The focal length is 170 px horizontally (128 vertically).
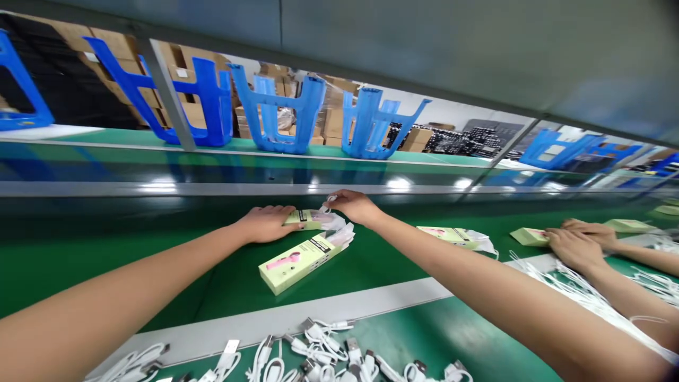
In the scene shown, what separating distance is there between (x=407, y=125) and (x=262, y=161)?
2.837ft

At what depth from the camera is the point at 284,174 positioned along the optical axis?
110.1cm

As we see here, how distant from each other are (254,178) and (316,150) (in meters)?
0.463

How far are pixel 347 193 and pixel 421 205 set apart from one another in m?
1.533

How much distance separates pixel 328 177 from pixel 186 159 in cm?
79.9

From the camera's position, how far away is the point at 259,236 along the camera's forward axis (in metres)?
0.285

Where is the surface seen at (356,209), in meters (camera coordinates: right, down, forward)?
(0.040, 0.046, 0.309)

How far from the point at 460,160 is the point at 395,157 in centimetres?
60.1

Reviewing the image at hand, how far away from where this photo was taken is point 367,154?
105.3 centimetres

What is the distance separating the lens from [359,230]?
0.403m

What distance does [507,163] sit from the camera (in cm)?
155.9

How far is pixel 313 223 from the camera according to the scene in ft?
1.256

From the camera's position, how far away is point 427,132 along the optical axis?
180.94 inches

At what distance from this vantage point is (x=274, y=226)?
320 millimetres

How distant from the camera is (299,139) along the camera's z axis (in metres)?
0.868

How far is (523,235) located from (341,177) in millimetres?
928

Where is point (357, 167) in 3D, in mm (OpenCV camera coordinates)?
(148, -204, 1097)

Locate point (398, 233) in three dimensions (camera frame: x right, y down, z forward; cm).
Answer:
(9.7, 8.6, 25.5)

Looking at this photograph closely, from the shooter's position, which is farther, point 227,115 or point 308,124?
point 227,115
